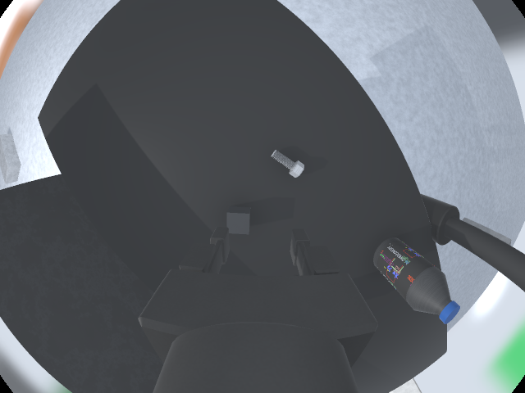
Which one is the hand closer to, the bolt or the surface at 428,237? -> bolt
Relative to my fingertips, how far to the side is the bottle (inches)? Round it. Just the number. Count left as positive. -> -8
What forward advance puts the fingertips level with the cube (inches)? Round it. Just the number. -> 4
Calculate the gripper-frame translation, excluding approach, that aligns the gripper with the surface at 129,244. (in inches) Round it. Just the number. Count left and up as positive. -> (9, -3)
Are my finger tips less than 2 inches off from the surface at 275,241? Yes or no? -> No
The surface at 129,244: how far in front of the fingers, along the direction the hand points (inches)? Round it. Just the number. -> 5
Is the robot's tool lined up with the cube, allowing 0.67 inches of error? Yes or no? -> No
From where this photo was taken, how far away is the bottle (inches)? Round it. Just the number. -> 8
